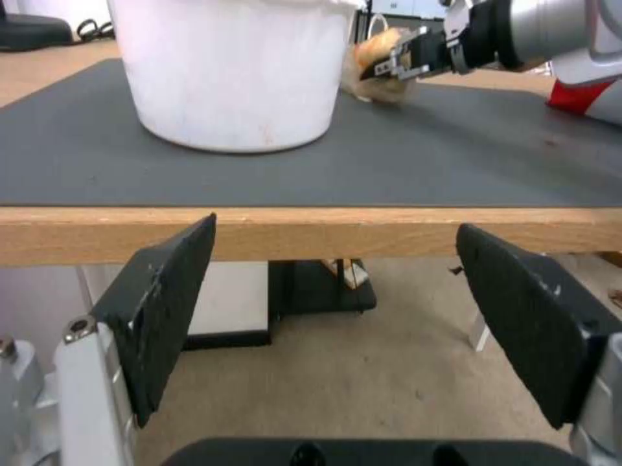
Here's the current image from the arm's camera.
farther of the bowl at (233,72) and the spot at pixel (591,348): the bowl at (233,72)
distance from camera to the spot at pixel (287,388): 102.1 centimeters
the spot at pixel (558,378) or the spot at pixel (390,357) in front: the spot at pixel (558,378)
